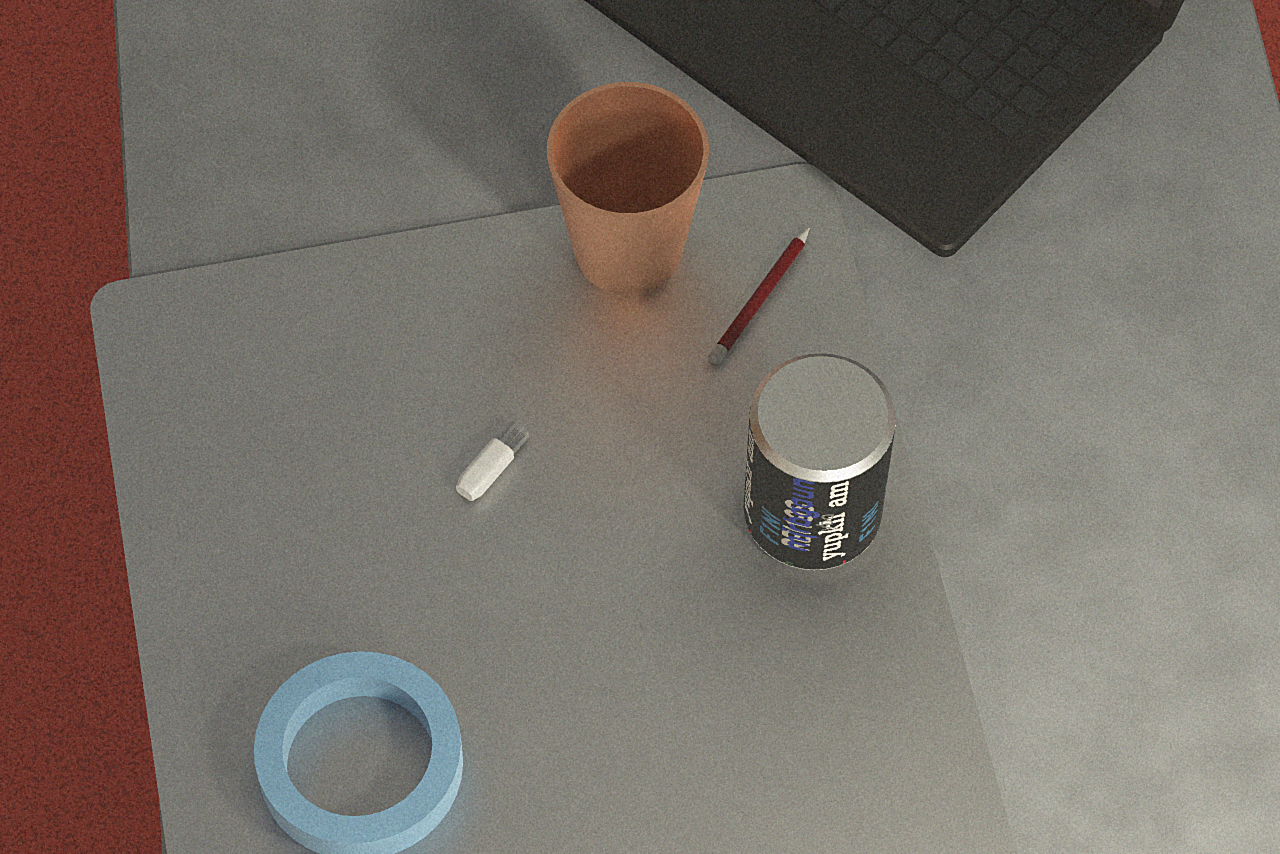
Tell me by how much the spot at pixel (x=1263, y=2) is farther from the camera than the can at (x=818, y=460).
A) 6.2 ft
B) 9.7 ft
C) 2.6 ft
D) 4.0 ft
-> D) 4.0 ft
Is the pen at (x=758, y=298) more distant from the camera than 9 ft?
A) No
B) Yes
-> A) No
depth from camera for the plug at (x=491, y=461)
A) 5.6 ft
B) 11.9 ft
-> A) 5.6 ft
